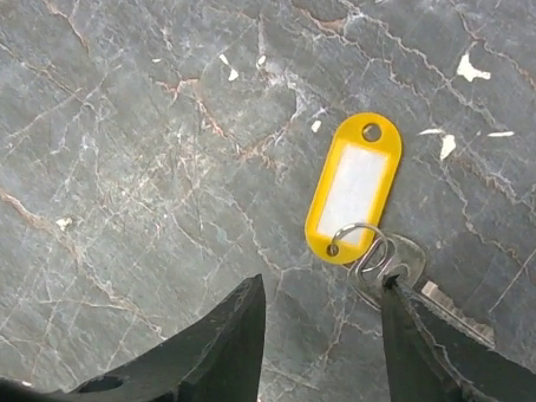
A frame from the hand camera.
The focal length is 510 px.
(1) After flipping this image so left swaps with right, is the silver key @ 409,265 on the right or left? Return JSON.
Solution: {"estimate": "left"}
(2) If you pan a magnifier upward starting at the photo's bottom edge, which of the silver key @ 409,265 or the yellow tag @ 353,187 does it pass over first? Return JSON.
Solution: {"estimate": "the silver key"}
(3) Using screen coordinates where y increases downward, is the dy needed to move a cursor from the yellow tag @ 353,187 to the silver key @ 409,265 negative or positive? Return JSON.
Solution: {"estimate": "positive"}
